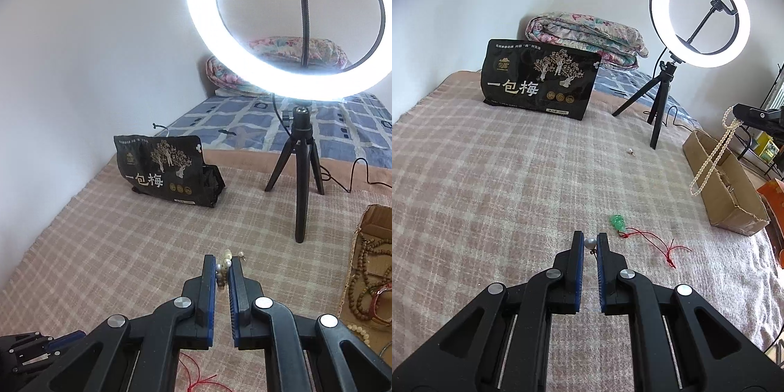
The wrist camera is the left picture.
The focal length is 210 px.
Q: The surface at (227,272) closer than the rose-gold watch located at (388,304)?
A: Yes.
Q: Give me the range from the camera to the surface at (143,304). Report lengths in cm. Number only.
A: 28.2
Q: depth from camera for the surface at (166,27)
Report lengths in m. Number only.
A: 0.719
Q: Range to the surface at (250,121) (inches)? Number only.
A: 28.5
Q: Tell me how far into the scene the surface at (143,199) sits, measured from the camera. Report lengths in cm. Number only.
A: 48.0
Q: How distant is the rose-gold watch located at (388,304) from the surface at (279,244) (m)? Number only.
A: 0.203
